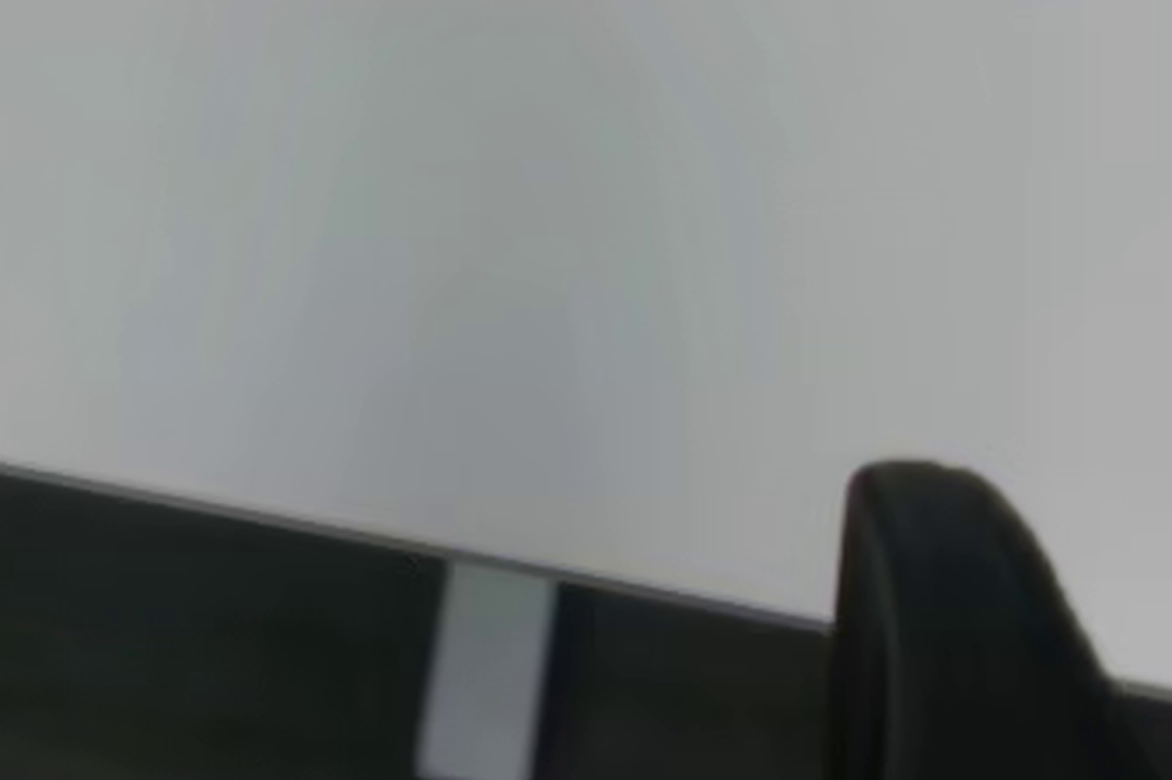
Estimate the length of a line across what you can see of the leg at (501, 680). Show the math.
True size ≈ 7.6 cm
Edge pixels: (432, 670), (542, 687)
Apparent size = √((542 - 432)² + (687 - 670)²) = 111 px
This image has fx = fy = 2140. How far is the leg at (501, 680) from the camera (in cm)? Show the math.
Depth = focal length · true size / apparent size = 2140 · 7.6 / 111 = 146.5 cm
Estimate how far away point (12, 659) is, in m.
1.510
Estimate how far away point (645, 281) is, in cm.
52.9
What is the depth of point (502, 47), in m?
0.556
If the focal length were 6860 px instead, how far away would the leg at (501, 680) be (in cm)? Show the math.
Depth = focal length · true size / apparent size = 6860 · 7.6 / 111 = 469.7 cm
